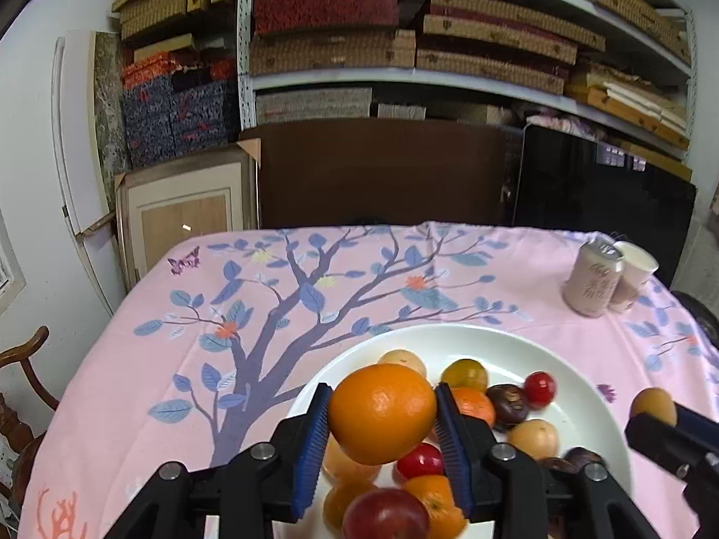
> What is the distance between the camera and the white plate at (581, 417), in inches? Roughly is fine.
8 inches
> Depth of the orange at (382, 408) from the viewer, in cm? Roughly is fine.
10 centimeters
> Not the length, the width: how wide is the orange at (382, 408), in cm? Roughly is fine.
4 centimeters
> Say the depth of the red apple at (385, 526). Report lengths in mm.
113 millimeters
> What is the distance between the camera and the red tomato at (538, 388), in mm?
227 millimeters
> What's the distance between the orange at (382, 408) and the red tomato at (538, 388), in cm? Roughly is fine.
18 centimeters
